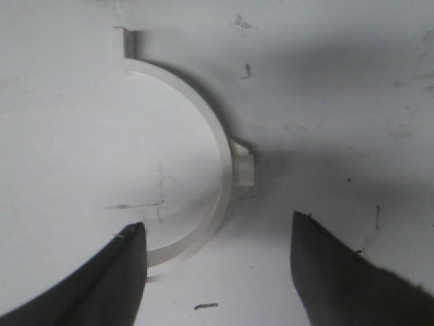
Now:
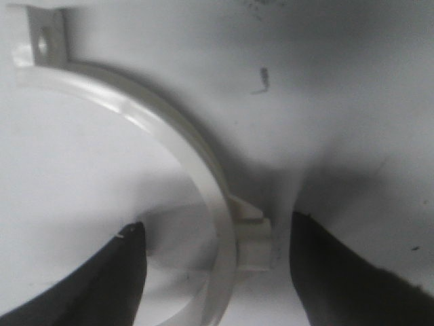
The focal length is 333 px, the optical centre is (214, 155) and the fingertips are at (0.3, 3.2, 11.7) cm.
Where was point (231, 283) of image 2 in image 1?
[229, 194]
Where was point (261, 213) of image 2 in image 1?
[248, 151]
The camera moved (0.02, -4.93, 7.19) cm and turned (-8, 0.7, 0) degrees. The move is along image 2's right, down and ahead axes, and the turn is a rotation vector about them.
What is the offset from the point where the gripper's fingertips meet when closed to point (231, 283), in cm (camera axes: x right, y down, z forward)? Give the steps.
In image 1: (229, 194)
Lens distortion: small
Corrected for the turn = (229, 194) rotated by (8, -0.7, 0) degrees = (225, 147)
Parallax in y = 147 - 283 = -136 px
Pixels from centre = 147 - 155 = -8 px
Depth = (focal length * move down - pixels from centre * move ahead) / parallax = (333 * (-4.93) - (-8) * 7.19) / (-136) = (-1641.69 - (-57.52)) / (-136) = -1584.17 / (-136) = 11.6 cm
Right of the camera = (x - centre x) * depth / focal length = (231 - 214) * 11.6 / 333 = 0.6 cm
Down from the camera = (y - centre y) * depth / focal length = (283 - 155) * 11.6 / 333 = 4.5 cm
From the fingertips = (right, down, depth) - fingertips = (0.6, 4.5, 11.6) - (0.3, 3.2, 11.7) = (0.3, 1.3, -0.1) cm
Between the fingers? maybe
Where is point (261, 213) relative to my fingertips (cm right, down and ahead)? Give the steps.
In image 1: (248, 151)
Lens distortion: small
Corrected for the turn = (248, 151) rotated by (8, -0.7, 0) degrees = (244, 104)
Parallax in y = 104 - 213 = -109 px
Pixels from centre = 104 - 155 = -51 px
Depth = (focal length * move down - pixels from centre * move ahead) / parallax = (333 * (-4.93) - (-51) * 7.19) / (-109) = (-1641.69 - (-366.69)) / (-109) = -1275 / (-109) = 11.7 cm
Right of the camera = (x - centre x) * depth / focal length = (261 - 214) * 11.7 / 333 = 1.7 cm
Down from the camera = (y - centre y) * depth / focal length = (213 - 155) * 11.7 / 333 = 2.0 cm
From the fingertips = (right, down, depth) - fingertips = (1.7, 2.0, 11.7) - (0.3, 3.2, 11.7) = (1.4, -1.2, 0.0) cm
Between the fingers? maybe
